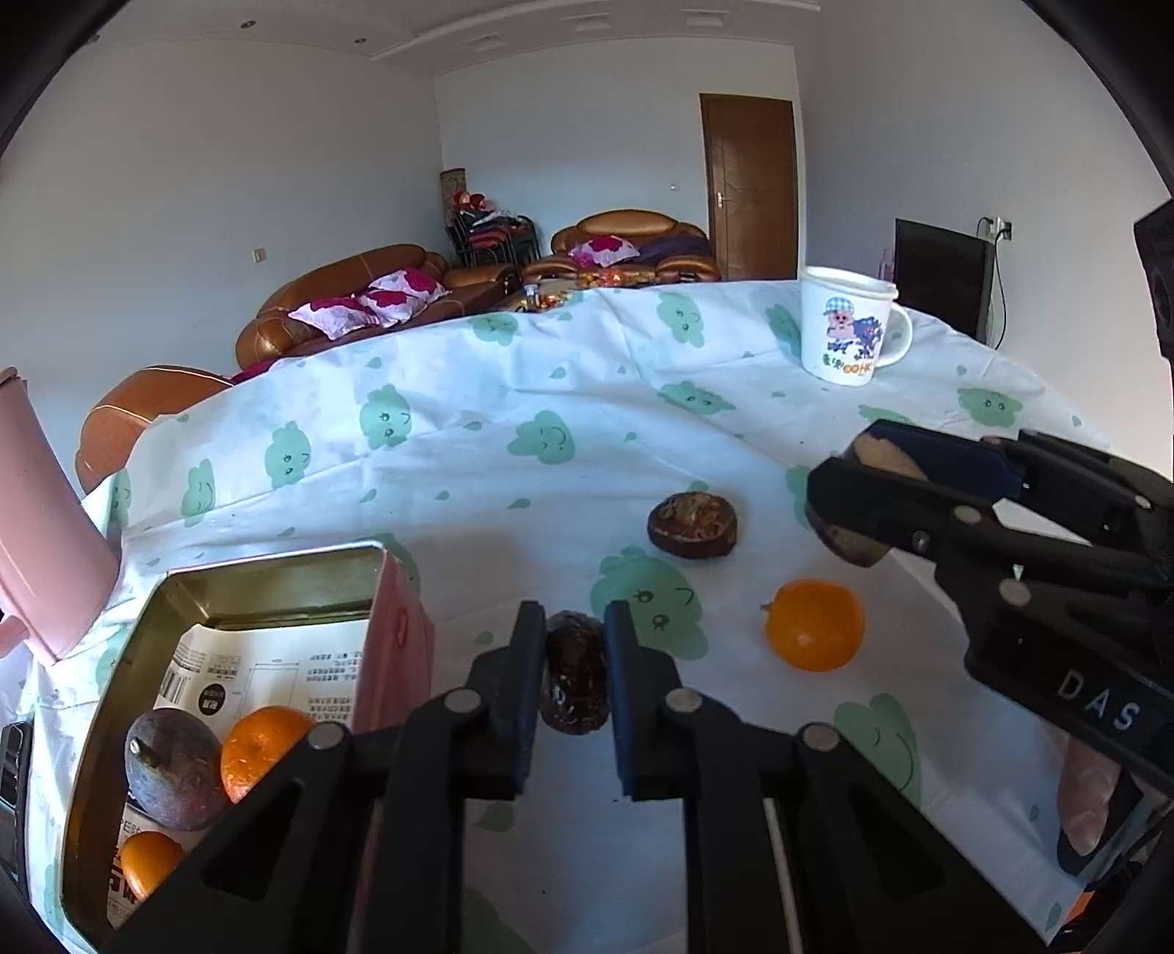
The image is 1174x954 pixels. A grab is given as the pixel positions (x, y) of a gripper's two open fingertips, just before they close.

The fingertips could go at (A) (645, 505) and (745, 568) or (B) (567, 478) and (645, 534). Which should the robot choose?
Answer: A

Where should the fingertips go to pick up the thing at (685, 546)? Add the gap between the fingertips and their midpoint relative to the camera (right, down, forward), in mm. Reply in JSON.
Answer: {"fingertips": [[635, 523], [749, 542]], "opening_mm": 57, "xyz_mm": [56, 15, 210]}

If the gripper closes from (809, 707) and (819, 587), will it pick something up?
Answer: Yes

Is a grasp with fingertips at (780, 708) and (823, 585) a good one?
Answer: Yes

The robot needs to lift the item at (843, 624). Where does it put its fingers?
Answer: [[730, 617], [883, 655]]

